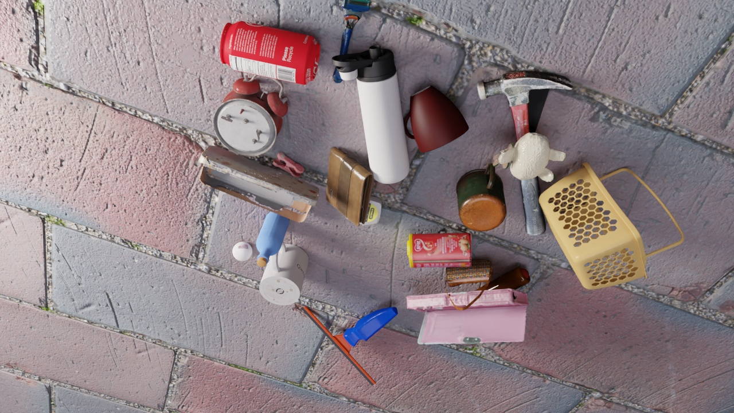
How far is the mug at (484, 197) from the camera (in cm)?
92.9
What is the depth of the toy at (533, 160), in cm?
85.4
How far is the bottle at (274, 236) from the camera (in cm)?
101.2
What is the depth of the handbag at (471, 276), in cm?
99.4
